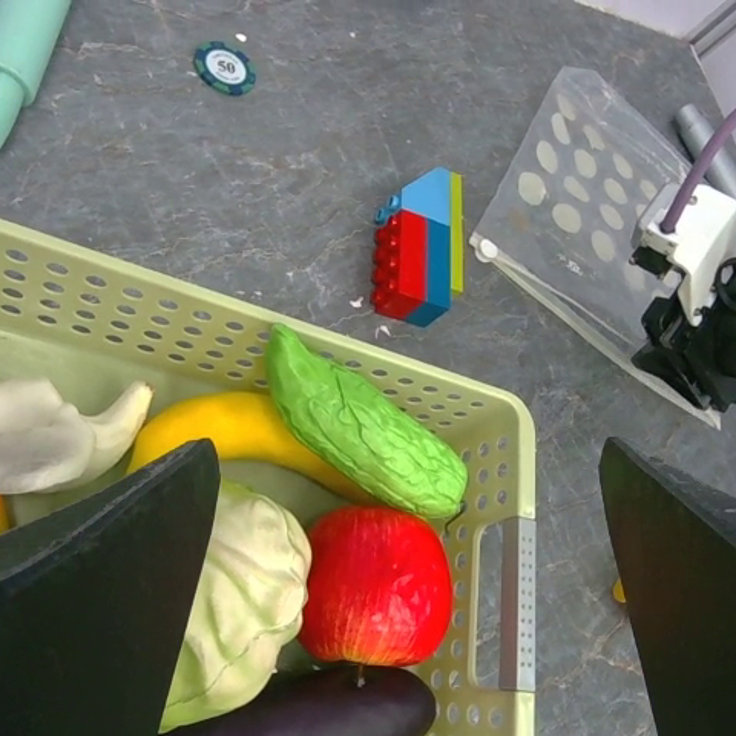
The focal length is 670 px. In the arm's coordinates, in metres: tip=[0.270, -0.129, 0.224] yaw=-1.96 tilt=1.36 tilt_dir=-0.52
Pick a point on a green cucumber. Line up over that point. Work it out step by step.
Green cucumber: at (364, 436)
Going straight down, the gripper lands at: (245, 542)
Error right in the picture: about 0.052 m
Error up in the picture: about 0.053 m
Picture right, in the arm's axes = (cos(yaw), sin(yaw)) = (cos(-1.96), sin(-1.96)) = (-0.379, -0.925)
Picture up, in the arm's axes = (-sin(yaw), cos(yaw)) = (0.925, -0.379)
Move = error right * picture right + error up * picture up = 0.052 * (-0.379, -0.925) + 0.053 * (0.925, -0.379) = (0.029, -0.068) m
New position = tip + move = (0.270, -0.129) + (0.029, -0.068) = (0.299, -0.197) m
Distance to move = sqrt(0.029^2 + (-0.068)^2) = 0.074 m
Lined up already (within 0.02 m)? 0.074 >= 0.02, so no
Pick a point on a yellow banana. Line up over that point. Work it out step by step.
Yellow banana: at (232, 417)
Going straight down, the gripper lands at: (245, 542)
Error right in the picture: about 0.004 m
Error up in the picture: about 0.067 m
Picture right, in the arm's axes = (cos(yaw), sin(yaw)) = (cos(-1.96), sin(-1.96)) = (-0.379, -0.925)
Picture up, in the arm's axes = (-sin(yaw), cos(yaw)) = (0.925, -0.379)
Move = error right * picture right + error up * picture up = 0.004 * (-0.379, -0.925) + 0.067 * (0.925, -0.379) = (0.060, -0.029) m
New position = tip + move = (0.270, -0.129) + (0.060, -0.029) = (0.330, -0.158) m
Distance to move = sqrt(0.060^2 + (-0.029)^2) = 0.067 m
Lined up already (within 0.02 m)? 0.067 >= 0.02, so no
